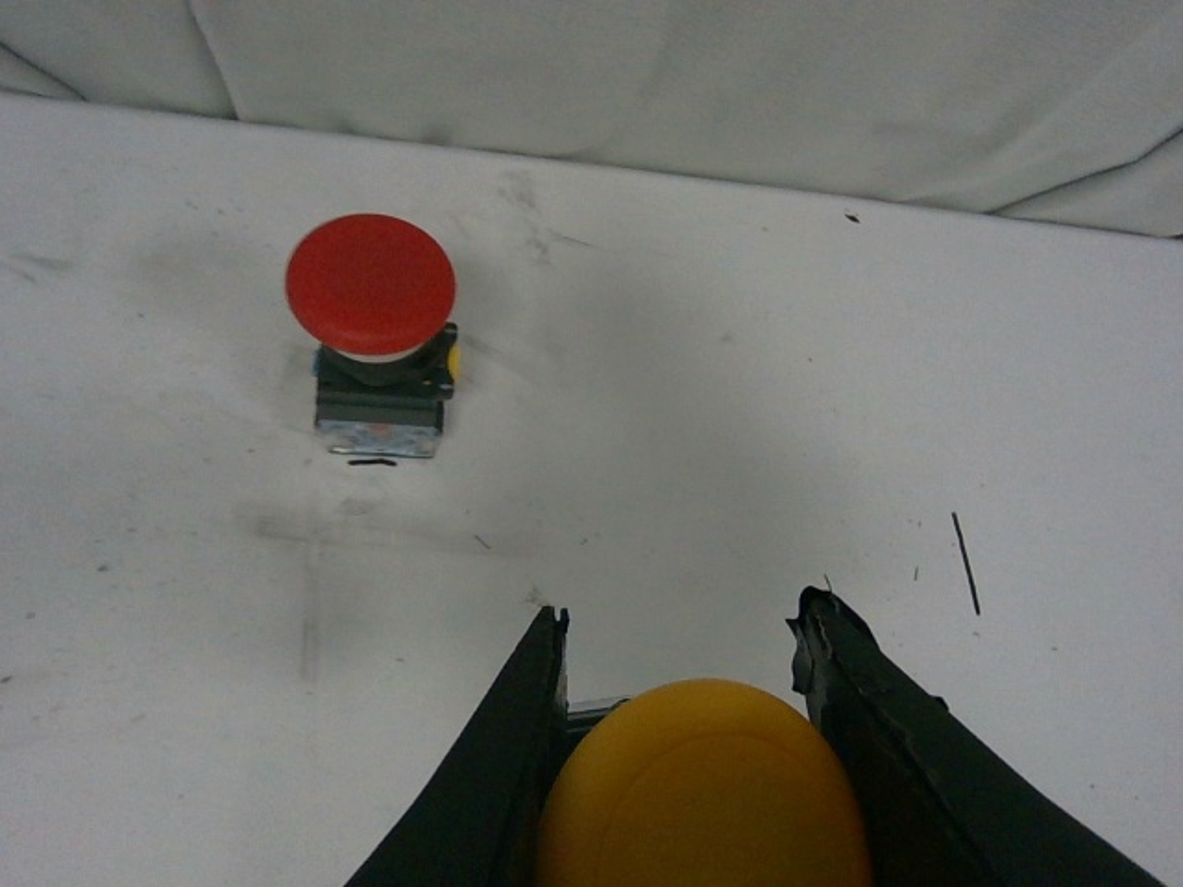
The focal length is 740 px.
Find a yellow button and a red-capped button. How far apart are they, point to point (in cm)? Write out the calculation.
Yellow button: at (703, 786), depth ~ 7.3 cm
Red-capped button: at (374, 333), depth ~ 16.9 cm
Gap across the image ~ 8.6 cm
Depth gap = 16.9 - 7.3 = 9.6 cm
Total distance = sqrt(gap across the image**2 + depth gap**2) = sqrt(8.6**2 + 9.6**2) = 12.9 cm
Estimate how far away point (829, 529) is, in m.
0.259
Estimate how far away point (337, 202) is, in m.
0.269
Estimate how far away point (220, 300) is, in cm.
24.4
